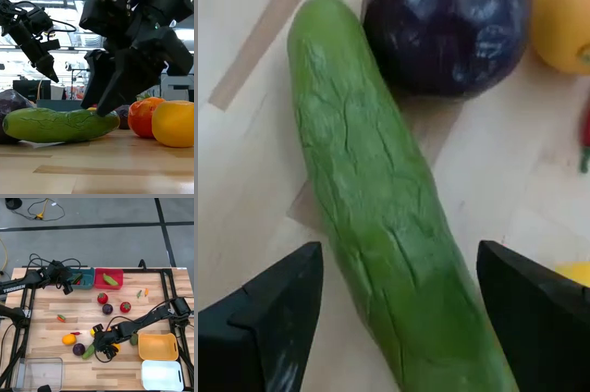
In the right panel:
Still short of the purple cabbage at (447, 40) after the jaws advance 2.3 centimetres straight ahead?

yes

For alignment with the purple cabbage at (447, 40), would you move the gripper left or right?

right

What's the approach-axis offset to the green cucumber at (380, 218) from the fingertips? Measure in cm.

1.0 centimetres

